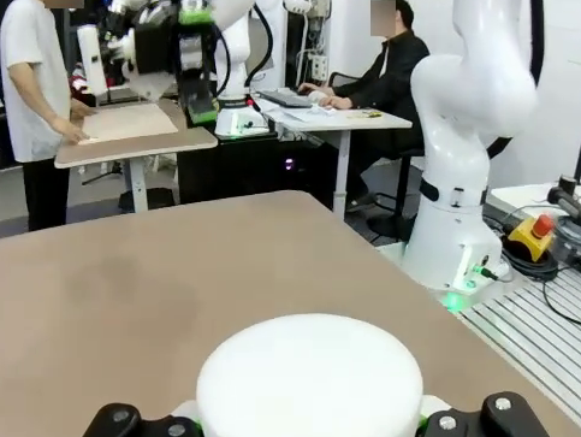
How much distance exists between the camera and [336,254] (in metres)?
0.580

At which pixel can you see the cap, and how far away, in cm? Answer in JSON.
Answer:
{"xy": [308, 394], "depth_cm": 9.5}

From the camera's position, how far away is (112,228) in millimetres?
653

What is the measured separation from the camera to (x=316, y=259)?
22.28 inches

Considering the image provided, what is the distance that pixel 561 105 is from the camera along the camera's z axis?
2.078m

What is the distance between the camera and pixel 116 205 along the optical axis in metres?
2.899

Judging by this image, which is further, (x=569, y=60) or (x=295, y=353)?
(x=569, y=60)

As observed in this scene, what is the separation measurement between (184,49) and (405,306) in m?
0.358

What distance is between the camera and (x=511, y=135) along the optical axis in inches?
22.59

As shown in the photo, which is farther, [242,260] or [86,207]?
[86,207]

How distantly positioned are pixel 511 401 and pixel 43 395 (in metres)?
0.384

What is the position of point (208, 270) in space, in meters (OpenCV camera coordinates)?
(-0.103, 0.064, 0.539)

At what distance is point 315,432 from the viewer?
3.33 inches

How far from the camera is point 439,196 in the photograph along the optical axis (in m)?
0.679

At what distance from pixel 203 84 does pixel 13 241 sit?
0.448m

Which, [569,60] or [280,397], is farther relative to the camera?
[569,60]

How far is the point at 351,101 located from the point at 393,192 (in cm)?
106.0

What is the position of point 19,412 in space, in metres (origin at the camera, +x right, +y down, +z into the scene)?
(-0.244, 0.166, 0.309)
